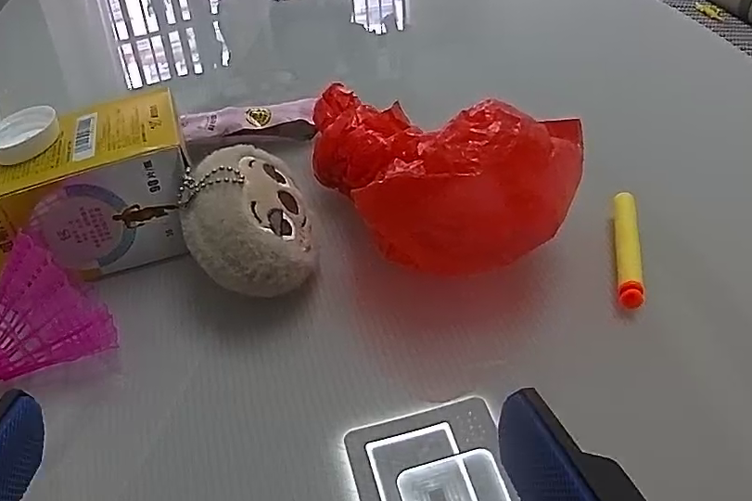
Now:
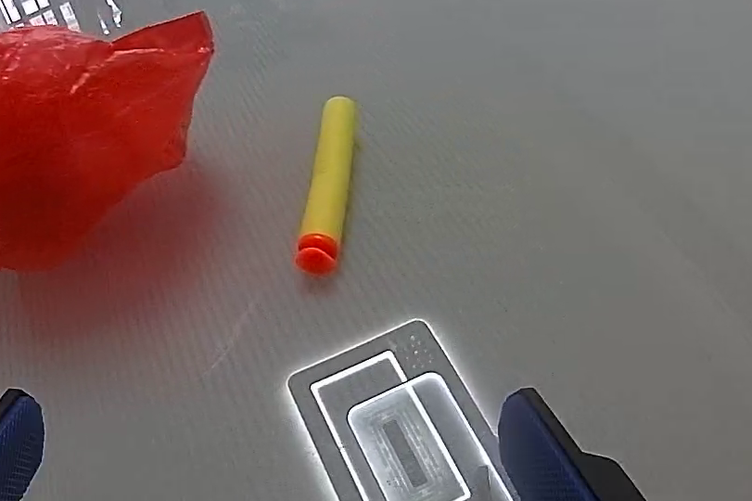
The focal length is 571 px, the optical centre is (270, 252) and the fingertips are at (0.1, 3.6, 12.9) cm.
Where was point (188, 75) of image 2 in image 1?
[577, 165]
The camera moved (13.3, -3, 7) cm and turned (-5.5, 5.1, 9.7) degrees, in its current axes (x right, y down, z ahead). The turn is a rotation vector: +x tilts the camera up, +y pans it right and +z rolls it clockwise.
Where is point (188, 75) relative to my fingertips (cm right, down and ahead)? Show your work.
In image 1: (577, 165)
Lens distortion: too large to triangulate
Depth: about 16.4 cm
Right of the camera: about -2.5 cm
Down from the camera: about -5.3 cm
Offset = (right, down, depth) - fingertips = (-2.5, -5.3, 16.4) - (0.1, 3.6, 12.9) = (-2.6, -8.9, 3.5) cm
Would closing now pinch that exact spot? no
